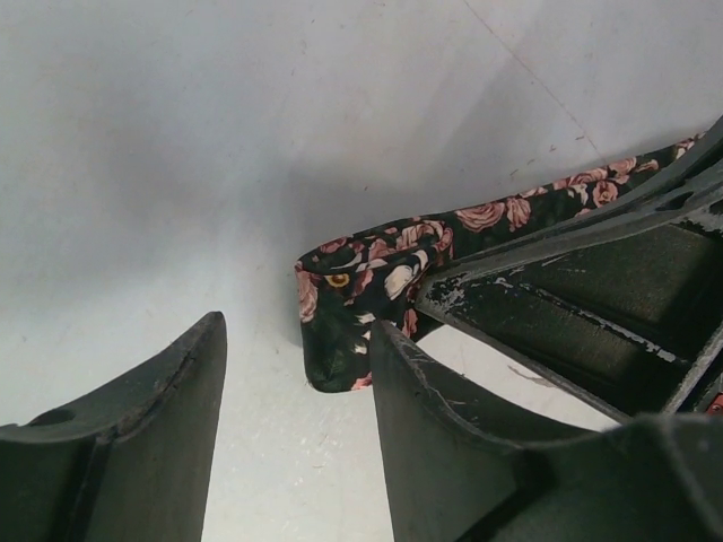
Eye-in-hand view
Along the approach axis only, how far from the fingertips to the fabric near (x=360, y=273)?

2.1 cm

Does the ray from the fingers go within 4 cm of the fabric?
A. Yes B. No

A.

